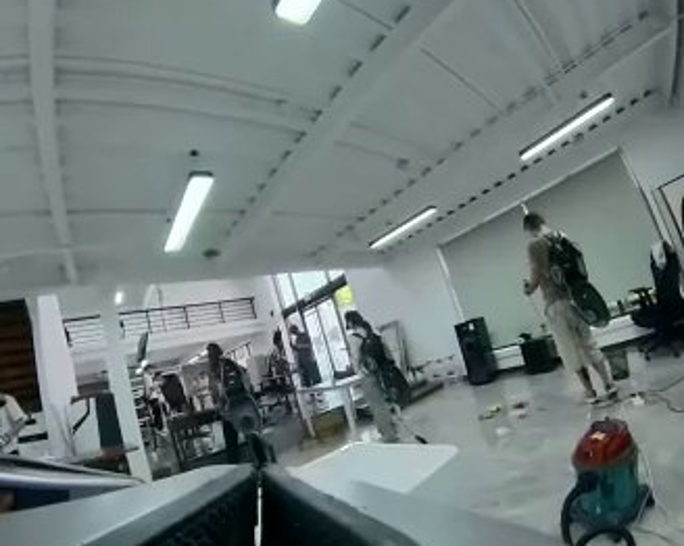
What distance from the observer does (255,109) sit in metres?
2.177

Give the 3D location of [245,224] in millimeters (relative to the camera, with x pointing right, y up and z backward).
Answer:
(-1092, 584, -3502)

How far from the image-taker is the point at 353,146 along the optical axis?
10.080 feet

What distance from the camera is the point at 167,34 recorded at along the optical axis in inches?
53.68

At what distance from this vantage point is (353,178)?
3.632 metres

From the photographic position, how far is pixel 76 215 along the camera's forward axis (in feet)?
7.354

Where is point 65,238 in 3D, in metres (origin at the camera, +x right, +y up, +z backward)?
(-2.527, 0.402, -2.221)

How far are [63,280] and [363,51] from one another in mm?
3928

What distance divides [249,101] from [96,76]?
3.390ft

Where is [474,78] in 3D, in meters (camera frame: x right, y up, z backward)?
(1.232, 1.716, -2.638)

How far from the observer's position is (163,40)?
1.383m

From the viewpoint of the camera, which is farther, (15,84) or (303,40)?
(303,40)

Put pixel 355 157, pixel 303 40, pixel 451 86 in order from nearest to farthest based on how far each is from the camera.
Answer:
1. pixel 303 40
2. pixel 451 86
3. pixel 355 157

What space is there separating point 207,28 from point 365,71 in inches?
43.89

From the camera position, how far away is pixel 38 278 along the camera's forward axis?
2647 mm

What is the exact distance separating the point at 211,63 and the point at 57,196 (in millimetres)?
1530

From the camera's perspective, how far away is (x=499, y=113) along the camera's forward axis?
3305mm

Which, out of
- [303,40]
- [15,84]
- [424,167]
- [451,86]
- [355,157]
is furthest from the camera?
[424,167]

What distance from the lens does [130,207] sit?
2.526 meters

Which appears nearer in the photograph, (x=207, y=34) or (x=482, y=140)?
(x=207, y=34)

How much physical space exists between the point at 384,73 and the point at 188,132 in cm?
145.3

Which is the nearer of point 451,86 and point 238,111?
point 238,111

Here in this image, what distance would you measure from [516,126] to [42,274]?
5.654m
